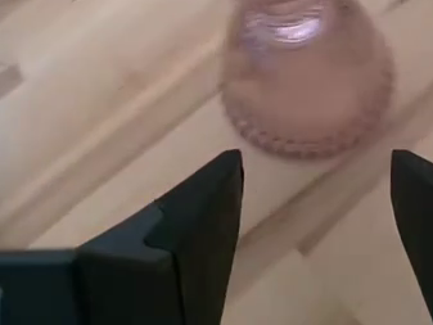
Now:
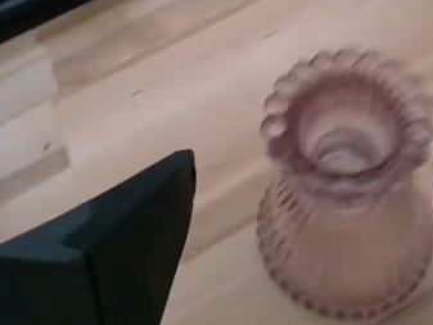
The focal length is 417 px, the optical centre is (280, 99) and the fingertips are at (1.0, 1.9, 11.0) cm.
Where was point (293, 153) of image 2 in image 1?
out of view
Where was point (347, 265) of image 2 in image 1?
[312, 99]
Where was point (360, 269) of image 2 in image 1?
[325, 103]
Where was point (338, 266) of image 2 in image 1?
[303, 101]
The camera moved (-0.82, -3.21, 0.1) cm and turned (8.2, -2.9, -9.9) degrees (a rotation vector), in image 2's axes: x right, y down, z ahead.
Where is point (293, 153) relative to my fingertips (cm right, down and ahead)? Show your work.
In image 1: out of view, so can't triangulate
Depth ≈ 10.1 cm
Right of the camera = (x - centre x) × depth / focal length = (293 - 280) × 10.1 / 417 = 0.3 cm
Down from the camera = (y - centre y) × depth / focal length = (153 - 99) × 10.1 / 417 = 1.3 cm
Offset = (right, down, depth) - fingertips = (0.3, 1.3, 10.1) - (1.0, 1.9, 11.0) = (-0.7, -0.6, -0.9) cm
Would the fingertips close on that exact spot? yes
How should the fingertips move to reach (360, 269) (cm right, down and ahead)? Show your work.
In image 1: (325, 103)
Lens distortion: small
Without the rotation = (325, 103) rotated by (-8.2, 2.9, 9.9) degrees = (341, 173)
Disparity in y = 173 - 269 = -96 px
Pixels from centre = 173 - 99 = 74 px
Depth = (focal length × move down - pixels from centre × move ahead) / disparity = (417 × (-3.21) - 74 × 0.1) / (-96) = (-1338.57 - 7.4) / (-96) = -1345.97 / (-96) = 14.0 cm
Right of the camera = (x - centre x) × depth / focal length = (360 - 280) × 14.0 / 417 = 2.7 cm
Down from the camera = (y - centre y) × depth / focal length = (269 - 99) × 14.0 / 417 = 5.7 cm
Offset = (right, down, depth) - fingertips = (2.7, 5.7, 14.0) - (1.0, 1.9, 11.0) = (1.7, 3.8, 3.0) cm
Would the fingertips close on that exact spot? no
